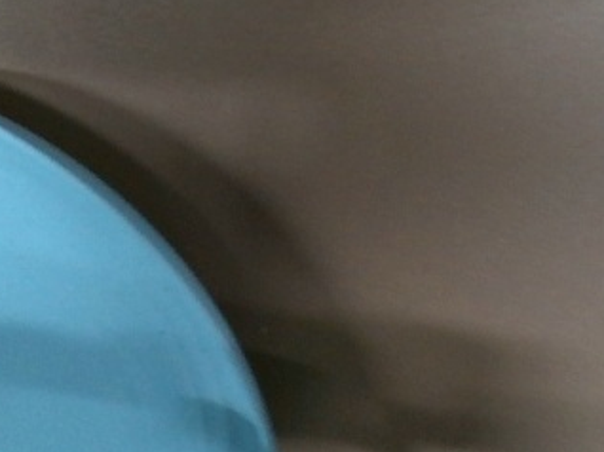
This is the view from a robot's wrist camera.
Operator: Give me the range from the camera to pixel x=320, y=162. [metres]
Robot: It's about 0.155 metres away.
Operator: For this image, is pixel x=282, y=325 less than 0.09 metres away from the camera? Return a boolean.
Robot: False
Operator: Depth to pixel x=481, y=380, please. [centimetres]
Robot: About 16.9 centimetres from the camera.
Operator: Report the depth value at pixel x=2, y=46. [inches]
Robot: About 6.1 inches.
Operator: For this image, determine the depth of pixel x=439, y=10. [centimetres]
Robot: That's 14.0 centimetres.
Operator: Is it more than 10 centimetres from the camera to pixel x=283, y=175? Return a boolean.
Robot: True
